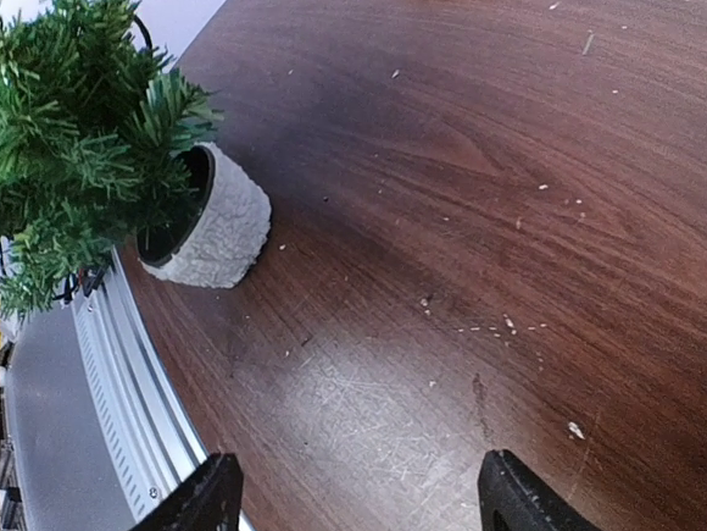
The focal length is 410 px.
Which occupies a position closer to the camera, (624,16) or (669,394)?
(669,394)

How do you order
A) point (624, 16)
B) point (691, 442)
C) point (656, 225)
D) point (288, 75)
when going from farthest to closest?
point (288, 75)
point (624, 16)
point (656, 225)
point (691, 442)

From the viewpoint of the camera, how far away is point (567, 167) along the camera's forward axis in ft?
0.651

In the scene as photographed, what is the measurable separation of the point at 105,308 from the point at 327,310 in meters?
0.342

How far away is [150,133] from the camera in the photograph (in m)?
0.171

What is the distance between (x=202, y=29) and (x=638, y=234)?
705 mm

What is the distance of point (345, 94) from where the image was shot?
317mm

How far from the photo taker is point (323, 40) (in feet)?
1.204

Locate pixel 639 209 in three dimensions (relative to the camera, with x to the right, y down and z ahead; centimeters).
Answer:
(14.2, -2.7, 17.0)

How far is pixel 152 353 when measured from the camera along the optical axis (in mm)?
350

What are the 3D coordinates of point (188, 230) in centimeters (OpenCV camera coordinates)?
(-10.6, -2.2, 25.0)

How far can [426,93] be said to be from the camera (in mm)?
271

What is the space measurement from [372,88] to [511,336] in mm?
215

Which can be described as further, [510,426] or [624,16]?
[624,16]

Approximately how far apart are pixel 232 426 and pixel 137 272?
239mm

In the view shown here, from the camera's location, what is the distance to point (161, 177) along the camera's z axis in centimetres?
20.5

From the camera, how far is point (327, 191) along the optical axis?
0.956 ft

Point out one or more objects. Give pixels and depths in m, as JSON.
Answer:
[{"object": "tree", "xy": [61, 125], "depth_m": 0.139}]
